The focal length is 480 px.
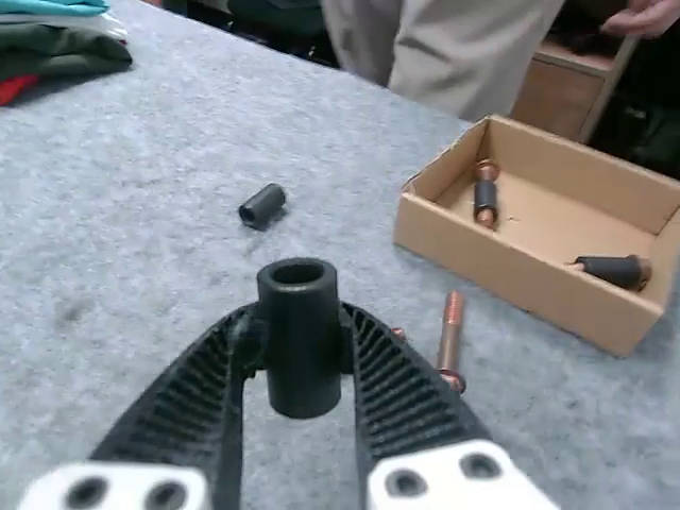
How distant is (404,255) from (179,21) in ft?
1.58

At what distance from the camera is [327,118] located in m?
0.45

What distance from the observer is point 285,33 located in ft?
5.79

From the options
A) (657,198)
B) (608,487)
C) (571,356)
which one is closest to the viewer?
(608,487)

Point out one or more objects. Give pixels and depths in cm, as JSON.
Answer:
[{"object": "loose sleeve", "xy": [261, 205], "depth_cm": 31.4}, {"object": "box", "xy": [498, 267], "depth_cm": 28.1}, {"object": "black sleeve", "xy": [299, 334], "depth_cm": 12.0}]

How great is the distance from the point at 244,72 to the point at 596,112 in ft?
2.82

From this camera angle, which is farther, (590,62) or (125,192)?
(590,62)

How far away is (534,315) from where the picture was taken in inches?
11.16

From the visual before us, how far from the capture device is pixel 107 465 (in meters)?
0.07

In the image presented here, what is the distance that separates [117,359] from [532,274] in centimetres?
22.5

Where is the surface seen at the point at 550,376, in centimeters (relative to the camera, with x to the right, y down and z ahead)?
(11.3, 6.8, 25.3)

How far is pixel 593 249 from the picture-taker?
334 mm

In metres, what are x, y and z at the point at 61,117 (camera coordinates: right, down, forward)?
(-0.233, -0.110, 0.413)

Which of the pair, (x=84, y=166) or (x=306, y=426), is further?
(x=84, y=166)

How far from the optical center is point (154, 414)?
0.09m

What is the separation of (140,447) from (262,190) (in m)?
0.26

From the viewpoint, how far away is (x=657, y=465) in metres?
0.22

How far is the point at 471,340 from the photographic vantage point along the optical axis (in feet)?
0.87
